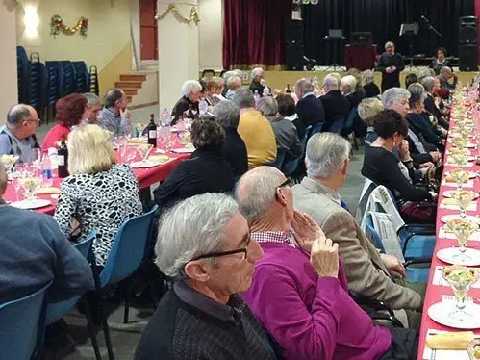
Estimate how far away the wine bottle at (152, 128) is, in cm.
678.1
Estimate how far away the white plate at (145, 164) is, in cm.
571.1
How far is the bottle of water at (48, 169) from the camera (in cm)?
486.7
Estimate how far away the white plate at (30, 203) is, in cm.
410.5
